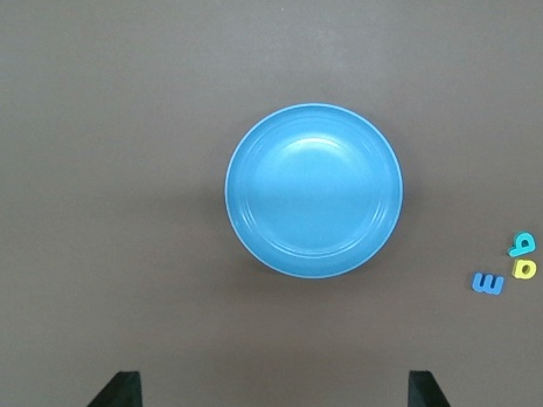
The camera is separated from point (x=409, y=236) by 0.53 m.
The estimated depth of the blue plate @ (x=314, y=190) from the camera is 0.52 m.
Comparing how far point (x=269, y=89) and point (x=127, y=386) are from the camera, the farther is point (x=269, y=89).
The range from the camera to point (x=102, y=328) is 0.58 m.
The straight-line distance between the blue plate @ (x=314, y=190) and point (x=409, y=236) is 0.13 m.
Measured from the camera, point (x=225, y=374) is 0.58 m away.
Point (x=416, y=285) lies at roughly 0.54 m from the camera.
